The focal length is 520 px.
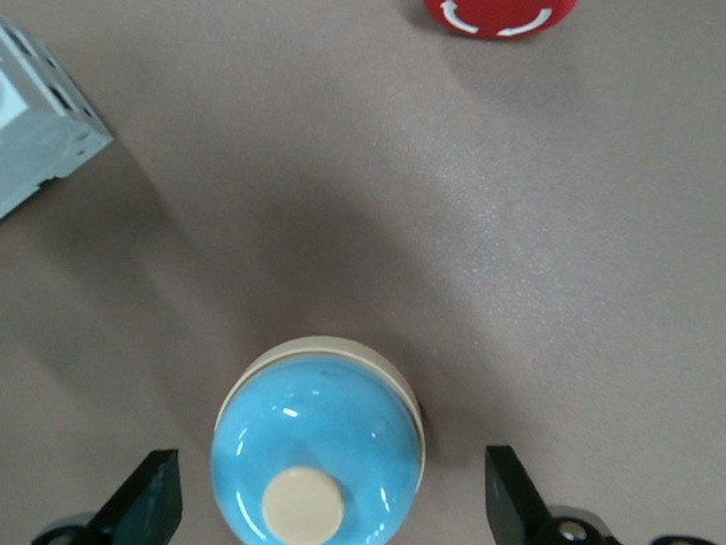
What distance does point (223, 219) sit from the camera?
0.516 feet

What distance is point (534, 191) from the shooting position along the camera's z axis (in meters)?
0.153

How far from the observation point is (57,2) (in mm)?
151

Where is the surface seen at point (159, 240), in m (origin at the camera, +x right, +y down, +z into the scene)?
(-0.062, -0.010, 0.159)

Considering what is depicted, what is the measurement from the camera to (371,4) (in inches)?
5.84

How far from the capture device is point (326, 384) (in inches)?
5.41

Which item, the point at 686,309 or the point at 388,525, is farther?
the point at 686,309

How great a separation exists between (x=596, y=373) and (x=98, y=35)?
18.1cm

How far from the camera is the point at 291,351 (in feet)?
0.502

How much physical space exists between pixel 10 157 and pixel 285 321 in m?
0.084

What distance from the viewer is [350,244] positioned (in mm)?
157

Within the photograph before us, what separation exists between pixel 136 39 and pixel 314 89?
0.055 m

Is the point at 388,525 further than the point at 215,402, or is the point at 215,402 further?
the point at 215,402

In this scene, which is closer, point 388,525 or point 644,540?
point 388,525

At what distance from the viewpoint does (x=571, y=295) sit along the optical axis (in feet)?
0.511

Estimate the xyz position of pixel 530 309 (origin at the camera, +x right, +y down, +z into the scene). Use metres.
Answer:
(0.051, 0.011, 0.157)

